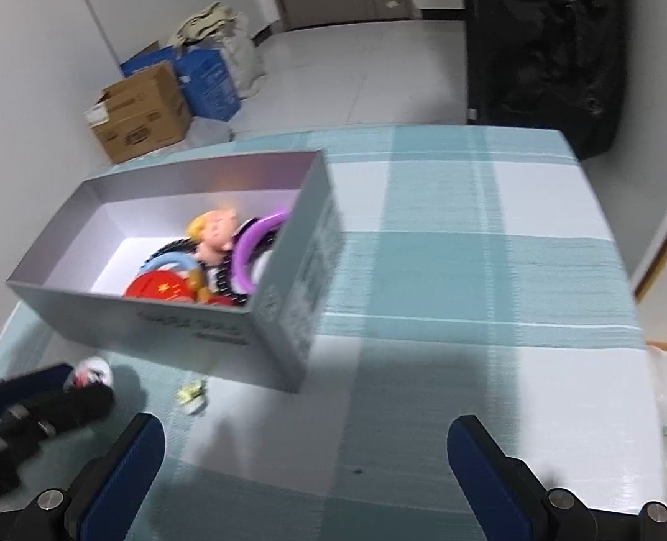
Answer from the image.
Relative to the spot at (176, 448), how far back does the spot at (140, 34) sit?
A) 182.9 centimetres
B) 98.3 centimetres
B)
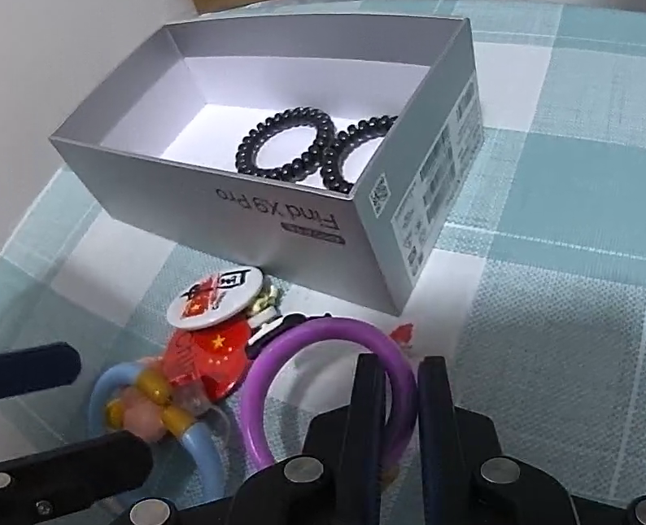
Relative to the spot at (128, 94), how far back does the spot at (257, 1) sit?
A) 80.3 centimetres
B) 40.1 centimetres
A)
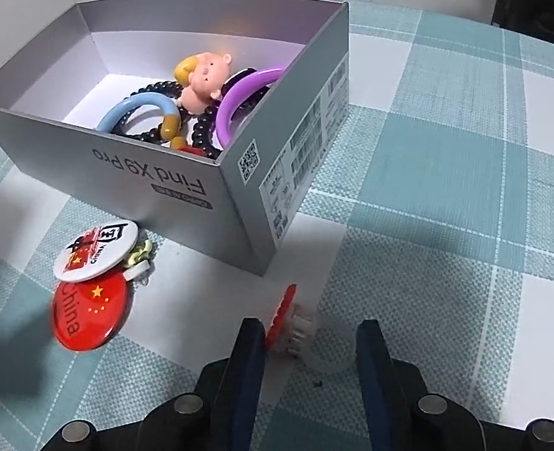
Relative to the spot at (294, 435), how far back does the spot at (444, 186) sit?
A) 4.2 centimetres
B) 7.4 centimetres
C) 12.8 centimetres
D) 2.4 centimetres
A)
